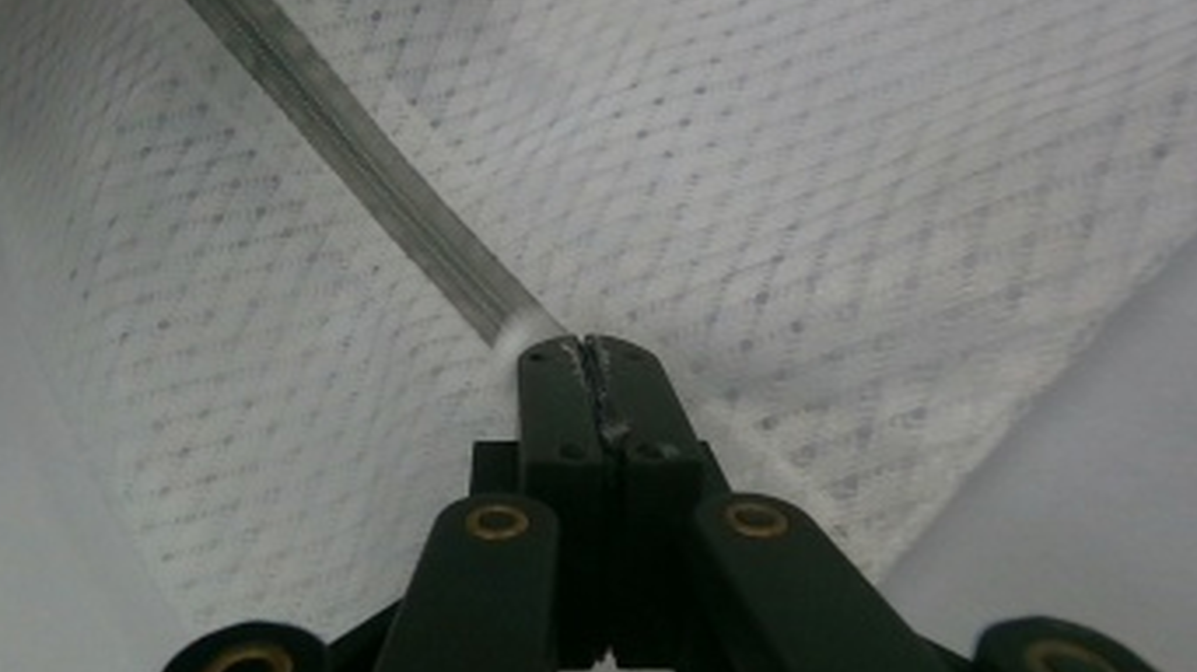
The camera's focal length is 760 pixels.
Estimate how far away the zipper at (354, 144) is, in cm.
15.7
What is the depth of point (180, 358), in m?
0.155
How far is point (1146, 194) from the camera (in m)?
0.111
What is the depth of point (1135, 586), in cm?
9.5
